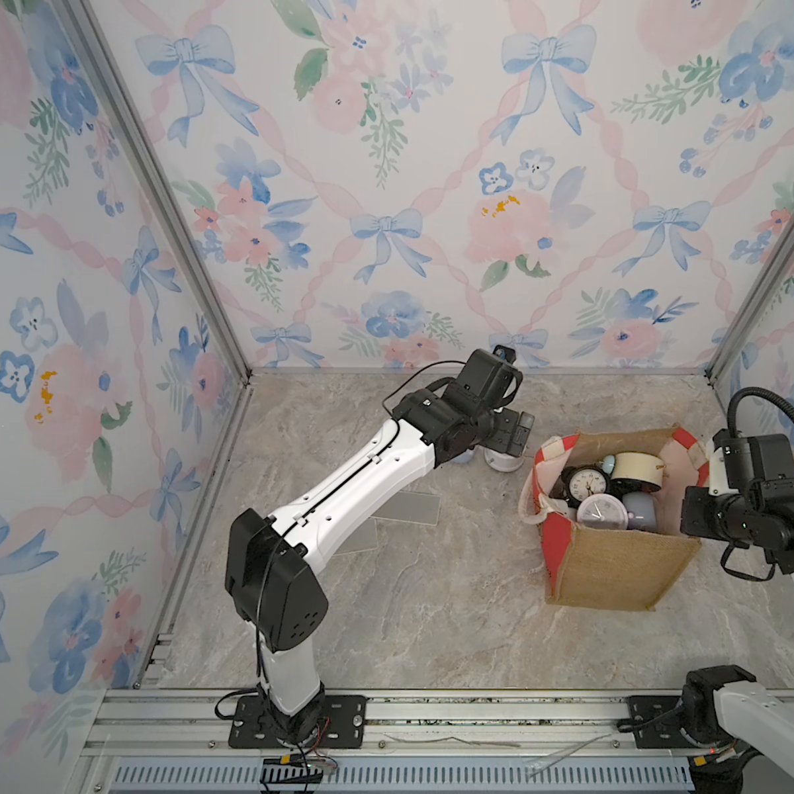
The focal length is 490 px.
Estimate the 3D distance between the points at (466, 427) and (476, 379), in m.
0.063
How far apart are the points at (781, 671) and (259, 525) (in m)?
0.857
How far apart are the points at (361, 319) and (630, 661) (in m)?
0.884
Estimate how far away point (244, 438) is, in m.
1.109
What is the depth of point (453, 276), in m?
1.074
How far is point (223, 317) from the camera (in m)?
1.123
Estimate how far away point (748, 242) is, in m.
1.004
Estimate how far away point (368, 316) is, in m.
1.146
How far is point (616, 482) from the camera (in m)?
0.883
